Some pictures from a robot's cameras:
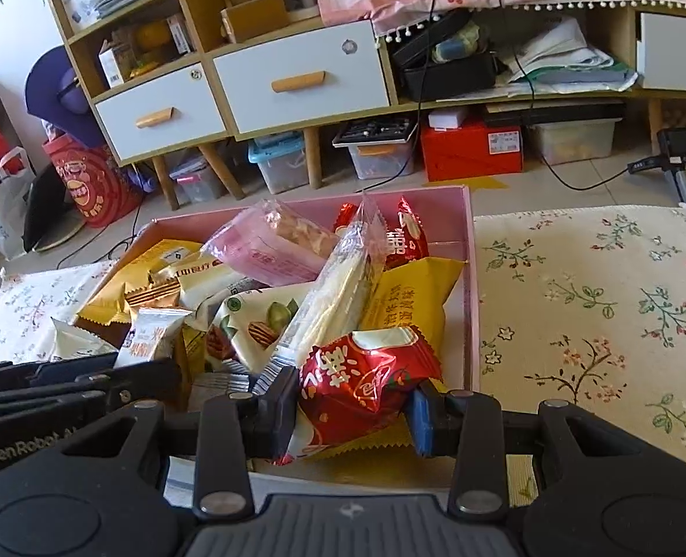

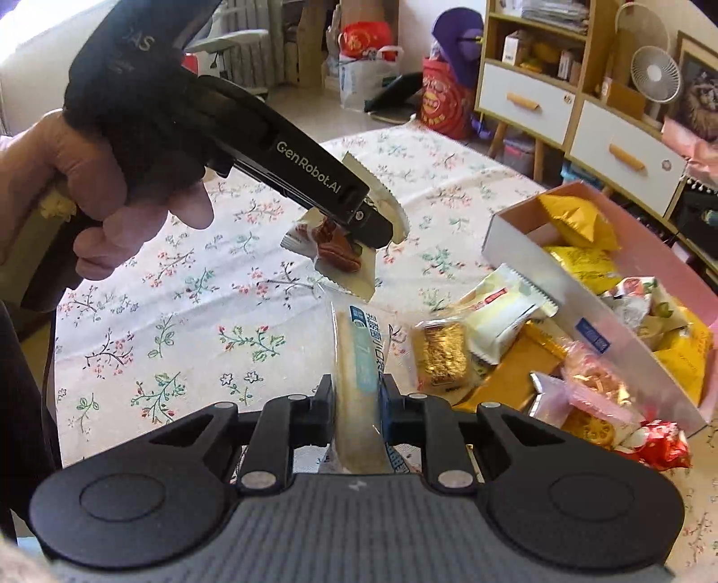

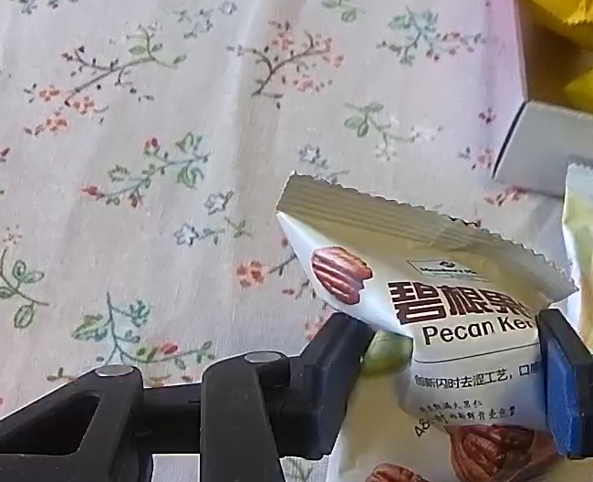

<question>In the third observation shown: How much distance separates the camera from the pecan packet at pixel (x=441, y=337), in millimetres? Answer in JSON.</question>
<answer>{"value_mm": 120}</answer>
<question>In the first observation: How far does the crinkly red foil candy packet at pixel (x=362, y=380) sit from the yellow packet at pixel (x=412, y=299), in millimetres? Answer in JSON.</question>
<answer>{"value_mm": 84}</answer>
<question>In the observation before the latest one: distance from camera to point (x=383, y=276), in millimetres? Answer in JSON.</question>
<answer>{"value_mm": 290}</answer>
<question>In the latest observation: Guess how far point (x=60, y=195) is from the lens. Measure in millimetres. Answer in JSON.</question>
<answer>{"value_mm": 266}</answer>
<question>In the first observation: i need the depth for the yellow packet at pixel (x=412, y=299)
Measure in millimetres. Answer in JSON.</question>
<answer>{"value_mm": 198}</answer>
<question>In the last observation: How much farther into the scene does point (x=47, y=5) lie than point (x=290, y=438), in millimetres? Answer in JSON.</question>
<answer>{"value_mm": 228}</answer>
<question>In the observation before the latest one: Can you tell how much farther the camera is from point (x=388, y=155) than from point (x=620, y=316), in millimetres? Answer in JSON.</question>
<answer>{"value_mm": 246}</answer>
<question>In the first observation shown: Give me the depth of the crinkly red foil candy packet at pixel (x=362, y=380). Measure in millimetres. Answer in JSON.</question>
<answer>{"value_mm": 121}</answer>
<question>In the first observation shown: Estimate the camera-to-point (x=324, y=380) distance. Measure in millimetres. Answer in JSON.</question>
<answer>{"value_mm": 122}</answer>
